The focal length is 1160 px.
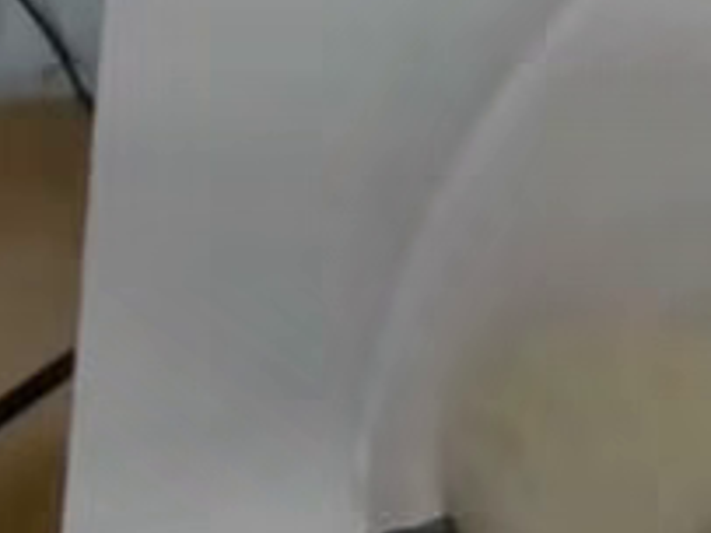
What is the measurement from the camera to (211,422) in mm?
275

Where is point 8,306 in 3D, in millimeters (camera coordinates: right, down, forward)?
(-282, 34, 1025)

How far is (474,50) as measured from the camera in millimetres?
261

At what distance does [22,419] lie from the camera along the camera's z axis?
1022mm

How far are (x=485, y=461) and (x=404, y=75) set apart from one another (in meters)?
0.089

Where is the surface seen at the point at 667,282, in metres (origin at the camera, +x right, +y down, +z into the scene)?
(0.067, 0.003, 0.240)

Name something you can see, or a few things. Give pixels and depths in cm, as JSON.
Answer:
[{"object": "bun", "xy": [607, 454], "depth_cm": 25.8}]

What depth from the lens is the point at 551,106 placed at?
234 millimetres

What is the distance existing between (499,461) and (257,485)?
0.057 meters

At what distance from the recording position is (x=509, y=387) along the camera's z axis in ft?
0.805

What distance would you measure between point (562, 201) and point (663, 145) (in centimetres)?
2.5

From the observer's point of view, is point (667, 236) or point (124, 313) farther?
point (124, 313)

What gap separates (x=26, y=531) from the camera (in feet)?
3.373

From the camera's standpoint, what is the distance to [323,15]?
0.879ft

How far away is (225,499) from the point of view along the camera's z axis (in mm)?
275

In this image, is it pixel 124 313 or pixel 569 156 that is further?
pixel 124 313

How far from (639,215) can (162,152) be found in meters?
0.111
